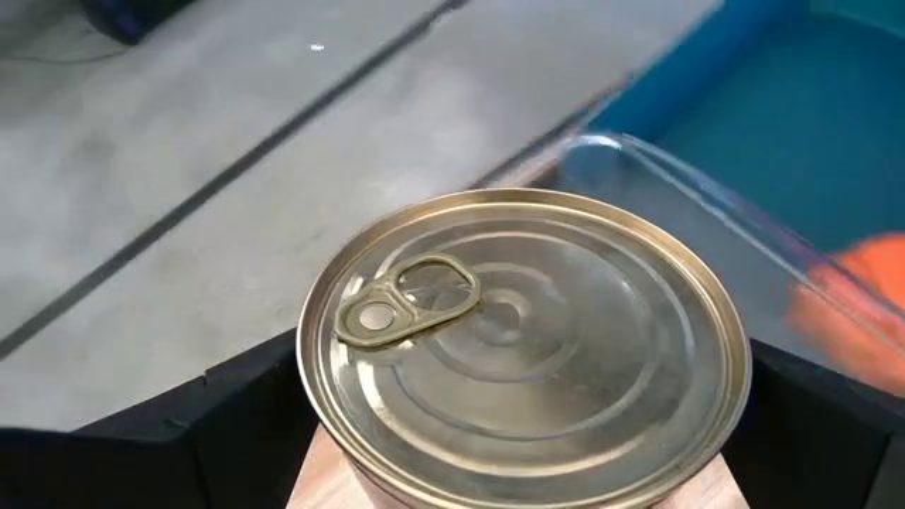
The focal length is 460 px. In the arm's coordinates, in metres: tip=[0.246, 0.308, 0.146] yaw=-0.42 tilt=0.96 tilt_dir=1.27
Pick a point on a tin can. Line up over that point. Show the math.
Tin can: pixel (523, 352)
Where the gripper would land: (499, 338)
Offset right in the image ≈ 0.006 m
Offset up in the image ≈ -0.013 m
Image right, in the arm's axes = (cos(yaw), sin(yaw)) = (cos(-0.42), sin(-0.42)) = (0.913, -0.408)
Image up, in the arm's axes = (-sin(yaw), cos(yaw)) = (0.408, 0.913)
Move = offset right * image right + offset up * image up = 0.006 * (0.913, -0.408) + (-0.013) * (0.408, 0.913) = (0.000, -0.014) m
Target = tip + move = (0.246, 0.308) + (0.000, -0.014) = (0.246, 0.294) m
Distance to move = sqrt(0.000^2 + (-0.014)^2) = 0.014 m
Lined up before moving (within 0.02 m)? 0.014 < 0.02, so yes
